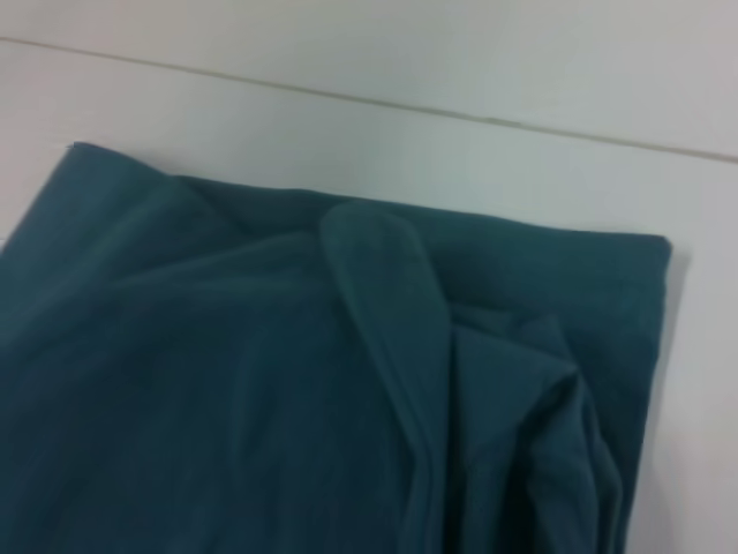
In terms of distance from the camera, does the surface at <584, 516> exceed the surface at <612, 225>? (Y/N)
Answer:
N
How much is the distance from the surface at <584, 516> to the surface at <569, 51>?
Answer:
9.0 in
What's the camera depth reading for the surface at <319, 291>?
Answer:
9.5 in
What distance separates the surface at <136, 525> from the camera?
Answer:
8.1 in
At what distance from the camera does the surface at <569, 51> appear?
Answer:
13.2 in
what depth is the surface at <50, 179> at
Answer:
13.2 in
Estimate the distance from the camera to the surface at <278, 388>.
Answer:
8.7 in
